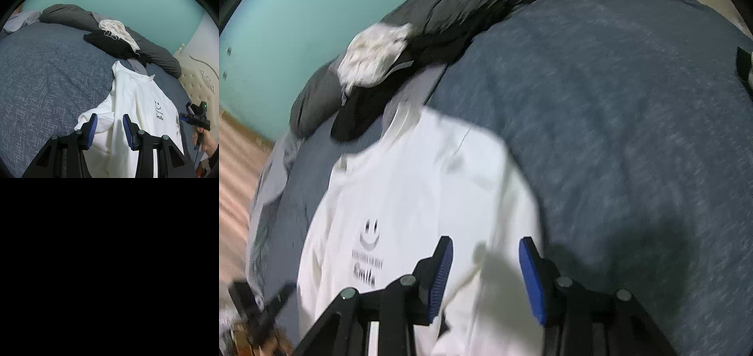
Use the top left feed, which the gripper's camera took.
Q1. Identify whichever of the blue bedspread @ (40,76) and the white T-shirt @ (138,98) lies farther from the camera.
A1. the white T-shirt

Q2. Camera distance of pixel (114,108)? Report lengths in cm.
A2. about 17.0 cm

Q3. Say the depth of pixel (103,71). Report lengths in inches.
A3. about 10.5 in

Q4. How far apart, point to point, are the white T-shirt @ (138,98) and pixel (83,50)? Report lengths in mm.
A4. about 269 mm

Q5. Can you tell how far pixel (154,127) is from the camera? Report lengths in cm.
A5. about 19.9 cm

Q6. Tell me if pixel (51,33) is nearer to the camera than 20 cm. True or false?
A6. false

